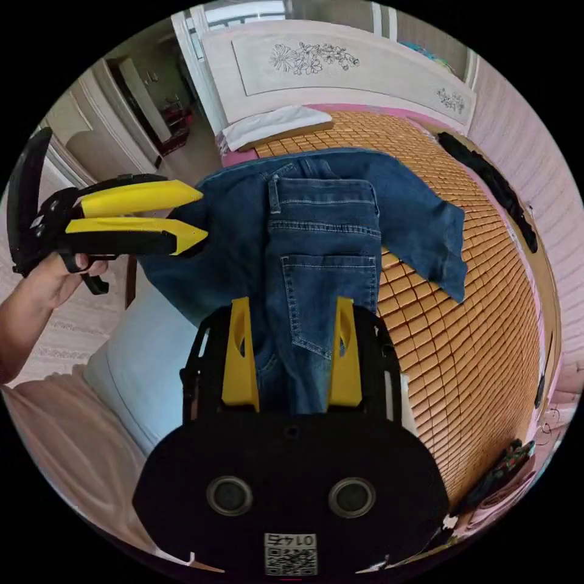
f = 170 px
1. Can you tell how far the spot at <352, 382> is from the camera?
approximately 64 mm
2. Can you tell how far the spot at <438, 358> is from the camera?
approximately 217 mm
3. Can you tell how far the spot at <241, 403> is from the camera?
approximately 59 mm
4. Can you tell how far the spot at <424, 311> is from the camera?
approximately 237 mm
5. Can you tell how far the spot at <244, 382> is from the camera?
approximately 65 mm
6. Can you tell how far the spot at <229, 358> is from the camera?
approximately 75 mm
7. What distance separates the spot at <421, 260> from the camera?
approximately 252 mm
